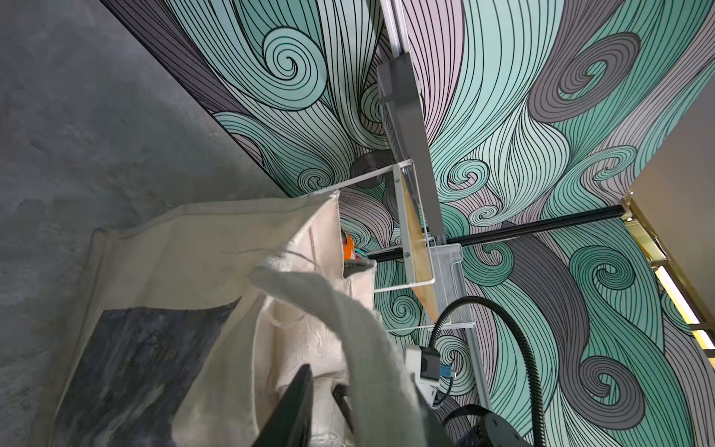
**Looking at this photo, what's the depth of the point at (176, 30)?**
around 16.3 inches

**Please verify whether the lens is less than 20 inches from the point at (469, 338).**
no

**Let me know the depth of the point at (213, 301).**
around 7.6 inches

